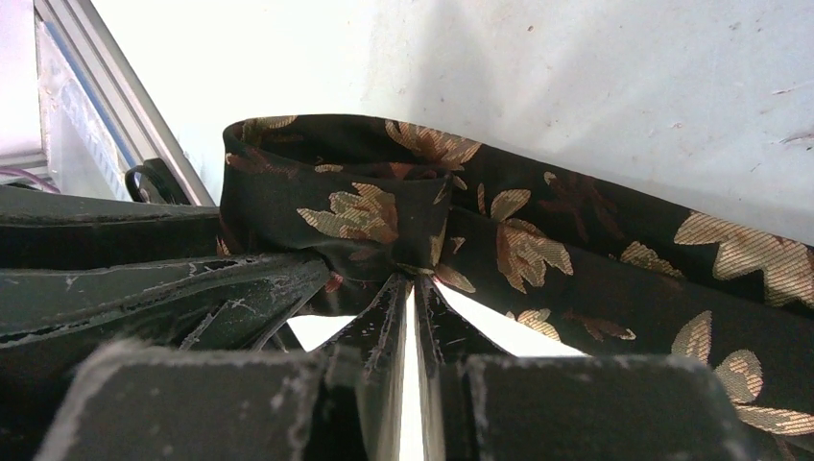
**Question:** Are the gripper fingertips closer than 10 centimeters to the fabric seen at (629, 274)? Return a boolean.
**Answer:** true

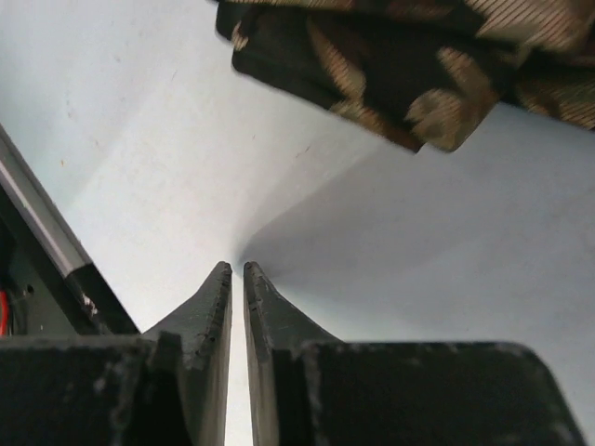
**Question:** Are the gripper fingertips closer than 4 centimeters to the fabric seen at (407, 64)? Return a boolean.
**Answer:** false

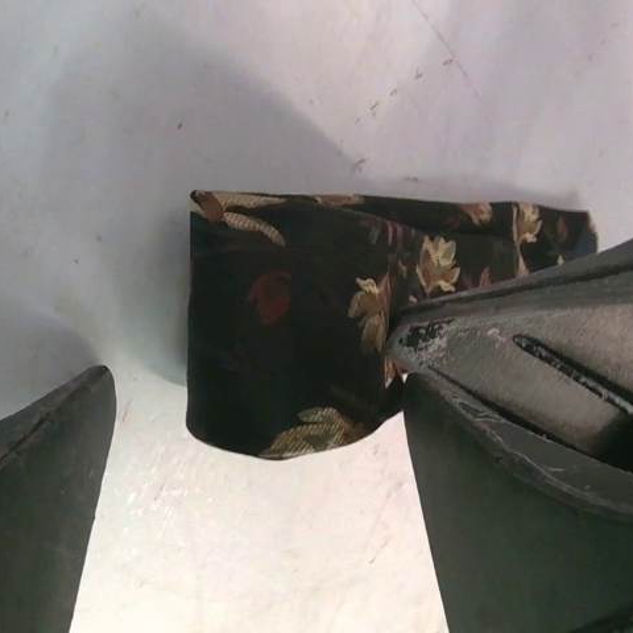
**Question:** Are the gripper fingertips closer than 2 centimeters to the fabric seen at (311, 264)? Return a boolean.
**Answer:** false

